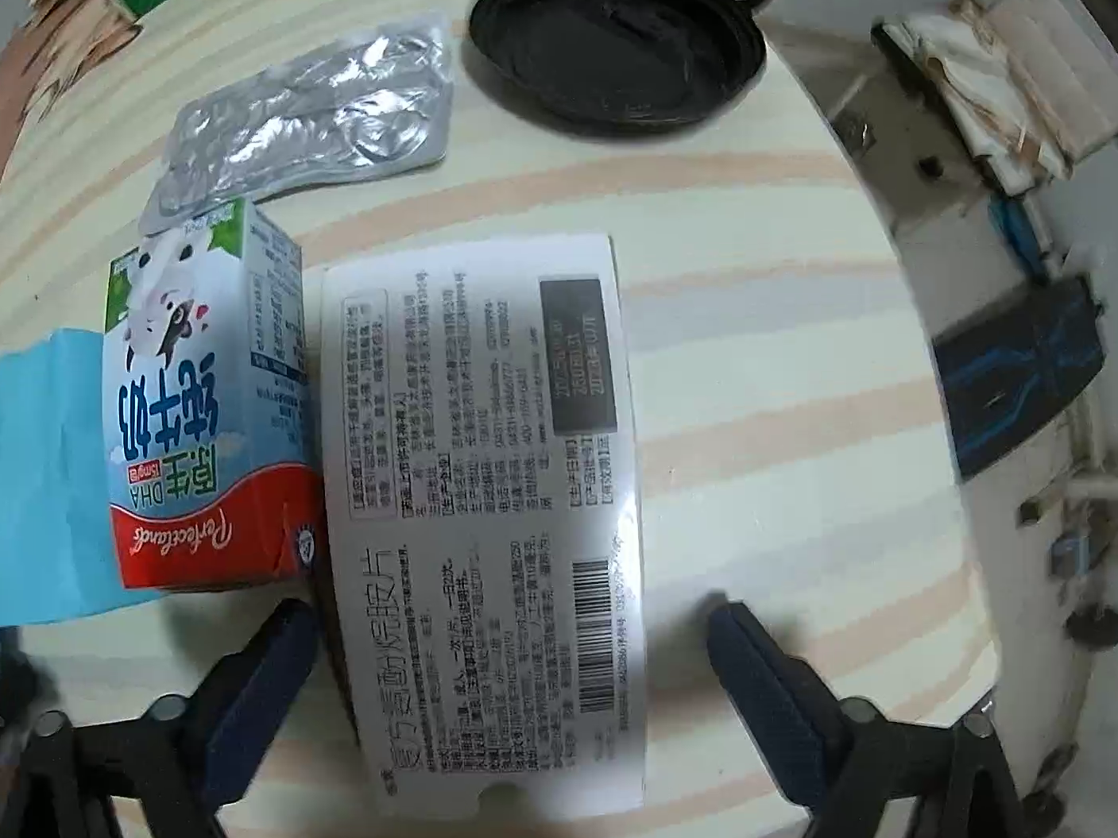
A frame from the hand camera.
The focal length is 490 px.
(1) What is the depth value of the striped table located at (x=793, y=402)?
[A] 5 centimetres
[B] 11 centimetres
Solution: B
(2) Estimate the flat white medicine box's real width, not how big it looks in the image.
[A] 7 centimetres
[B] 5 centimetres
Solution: A
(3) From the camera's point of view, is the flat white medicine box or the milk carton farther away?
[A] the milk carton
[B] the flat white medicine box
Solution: B
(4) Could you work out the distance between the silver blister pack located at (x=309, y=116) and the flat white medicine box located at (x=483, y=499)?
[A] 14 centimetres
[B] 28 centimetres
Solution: A
